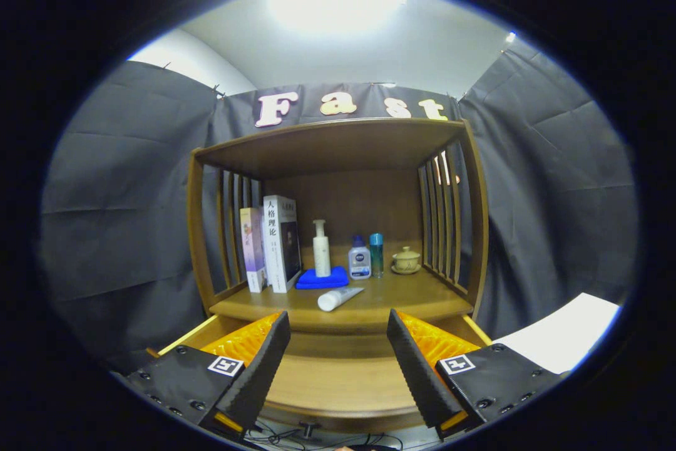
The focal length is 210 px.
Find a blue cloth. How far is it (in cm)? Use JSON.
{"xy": [310, 282], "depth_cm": 45.9}
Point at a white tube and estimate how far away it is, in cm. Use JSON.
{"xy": [332, 299], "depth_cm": 34.5}
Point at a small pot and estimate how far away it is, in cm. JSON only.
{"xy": [404, 259], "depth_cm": 50.1}
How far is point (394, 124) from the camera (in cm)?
31.1
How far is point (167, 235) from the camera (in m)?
0.647
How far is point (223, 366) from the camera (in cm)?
5.9
